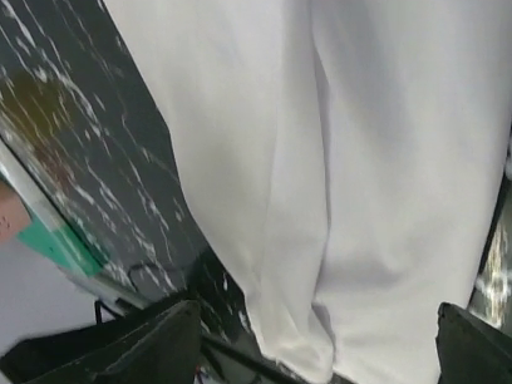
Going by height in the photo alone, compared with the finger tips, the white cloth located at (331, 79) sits higher.
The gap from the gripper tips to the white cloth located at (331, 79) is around 83 millimetres.
